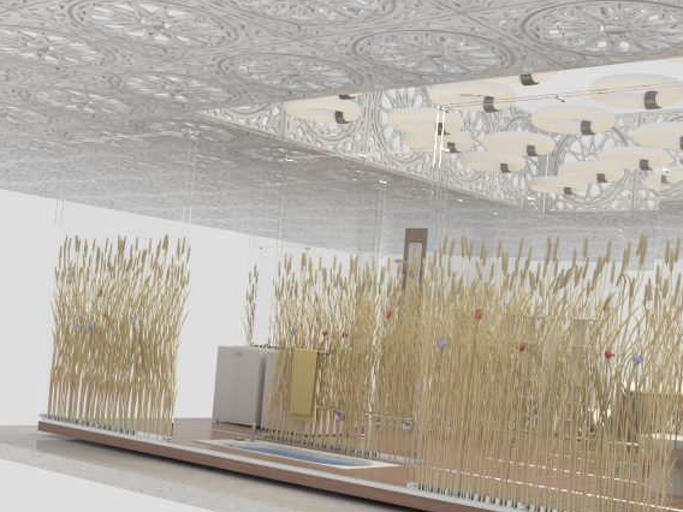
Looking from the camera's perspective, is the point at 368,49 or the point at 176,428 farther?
the point at 176,428

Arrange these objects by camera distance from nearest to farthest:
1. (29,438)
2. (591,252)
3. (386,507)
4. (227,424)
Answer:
(591,252), (386,507), (29,438), (227,424)

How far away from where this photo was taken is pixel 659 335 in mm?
6120

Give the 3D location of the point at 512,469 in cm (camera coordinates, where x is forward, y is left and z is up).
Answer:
(662, -107, -134)

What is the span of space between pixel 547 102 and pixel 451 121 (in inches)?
28.4

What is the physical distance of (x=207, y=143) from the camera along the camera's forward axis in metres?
10.6

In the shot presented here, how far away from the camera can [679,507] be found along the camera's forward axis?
24.1 feet

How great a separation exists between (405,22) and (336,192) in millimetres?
3448

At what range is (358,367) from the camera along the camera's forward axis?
29.8 feet

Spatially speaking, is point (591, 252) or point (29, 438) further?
point (29, 438)

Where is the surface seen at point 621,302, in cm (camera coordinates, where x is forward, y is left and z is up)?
(630, -165, -27)

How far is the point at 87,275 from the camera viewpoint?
9.63 meters

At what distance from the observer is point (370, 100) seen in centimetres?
1116

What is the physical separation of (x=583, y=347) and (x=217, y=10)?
2.93 metres

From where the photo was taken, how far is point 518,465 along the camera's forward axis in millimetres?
6593

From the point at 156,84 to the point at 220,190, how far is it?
588 centimetres

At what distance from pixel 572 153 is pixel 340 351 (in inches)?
131

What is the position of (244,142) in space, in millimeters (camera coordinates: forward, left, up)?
(10393, 936, 1092)

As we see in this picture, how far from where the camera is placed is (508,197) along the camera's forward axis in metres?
6.88

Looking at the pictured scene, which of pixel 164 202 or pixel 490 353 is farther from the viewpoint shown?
pixel 164 202

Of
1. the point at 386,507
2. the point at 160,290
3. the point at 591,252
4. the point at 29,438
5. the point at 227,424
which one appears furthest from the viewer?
the point at 227,424

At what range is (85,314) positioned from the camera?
959 centimetres

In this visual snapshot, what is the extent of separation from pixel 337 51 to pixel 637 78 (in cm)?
247
